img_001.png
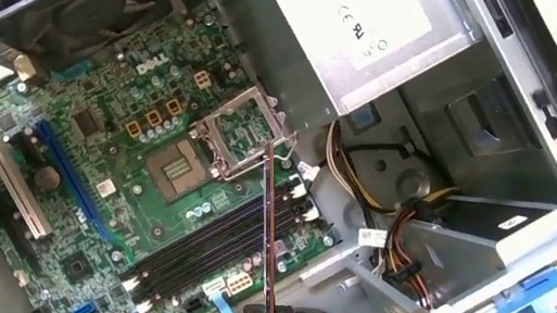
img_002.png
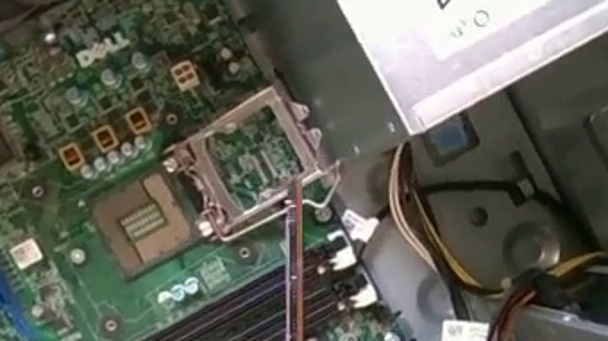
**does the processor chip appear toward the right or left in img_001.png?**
Left.

